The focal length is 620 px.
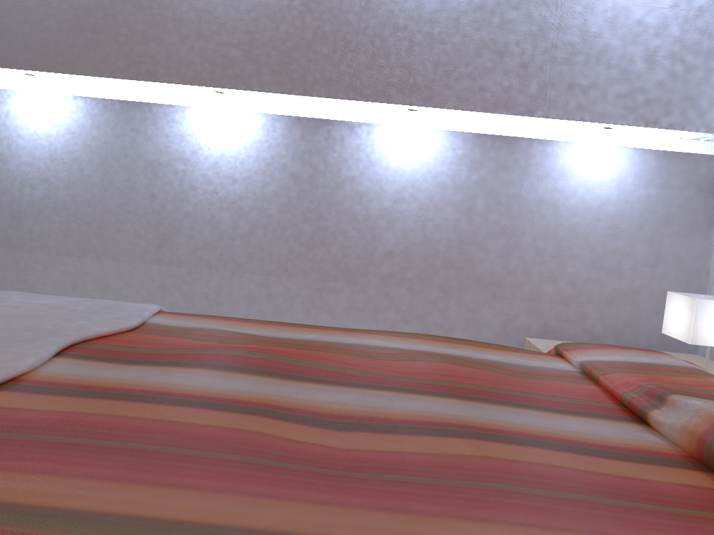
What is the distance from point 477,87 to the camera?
9.47ft

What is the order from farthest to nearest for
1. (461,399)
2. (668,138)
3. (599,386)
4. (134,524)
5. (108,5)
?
(668,138) > (108,5) > (599,386) > (461,399) > (134,524)

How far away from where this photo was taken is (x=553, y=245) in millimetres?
3155

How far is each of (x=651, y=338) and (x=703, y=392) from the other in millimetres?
1998

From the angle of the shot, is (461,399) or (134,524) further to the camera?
(461,399)

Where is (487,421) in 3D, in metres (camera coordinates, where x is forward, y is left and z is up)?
(1.13, -0.24, -0.28)

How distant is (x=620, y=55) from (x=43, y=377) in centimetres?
275

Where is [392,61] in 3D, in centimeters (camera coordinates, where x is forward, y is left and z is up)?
(289, -17, 96)

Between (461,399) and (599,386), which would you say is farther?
(599,386)

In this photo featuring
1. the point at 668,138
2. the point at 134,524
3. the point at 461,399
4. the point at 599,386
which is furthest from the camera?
the point at 668,138

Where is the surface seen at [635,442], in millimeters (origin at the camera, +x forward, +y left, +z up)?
(1122, -506, -317)

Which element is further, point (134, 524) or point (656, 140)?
point (656, 140)

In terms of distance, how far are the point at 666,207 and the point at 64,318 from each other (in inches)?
111

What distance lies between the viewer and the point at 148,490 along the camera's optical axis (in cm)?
72

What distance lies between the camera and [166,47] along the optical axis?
292 cm

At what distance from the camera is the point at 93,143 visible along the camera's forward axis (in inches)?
125

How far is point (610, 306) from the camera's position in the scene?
125 inches

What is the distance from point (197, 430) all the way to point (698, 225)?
298 cm

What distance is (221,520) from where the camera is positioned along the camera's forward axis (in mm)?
676

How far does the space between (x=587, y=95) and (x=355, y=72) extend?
1.08 meters

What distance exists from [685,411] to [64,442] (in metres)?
1.05

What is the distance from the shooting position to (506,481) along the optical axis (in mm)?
858

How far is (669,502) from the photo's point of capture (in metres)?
0.85
